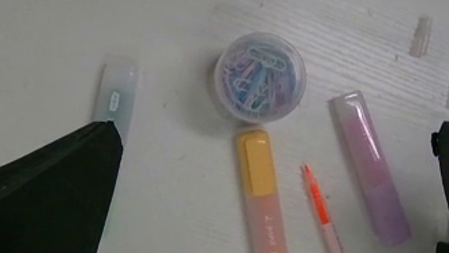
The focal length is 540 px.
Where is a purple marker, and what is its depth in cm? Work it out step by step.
Pixel: (390, 223)
Edges: (344, 94), (397, 244)
Size in pixels = √((397 − 344)² + (244 − 94)²) = 159 px
Real size ≈ 11.7 cm
Depth = focal length × real size / size in pixels = 540 × 11.7 / 159 = 39.7 cm
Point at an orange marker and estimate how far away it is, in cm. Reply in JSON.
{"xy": [332, 244], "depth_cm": 39.1}
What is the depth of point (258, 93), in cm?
35.1
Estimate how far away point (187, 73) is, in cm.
38.4
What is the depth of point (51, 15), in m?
0.364
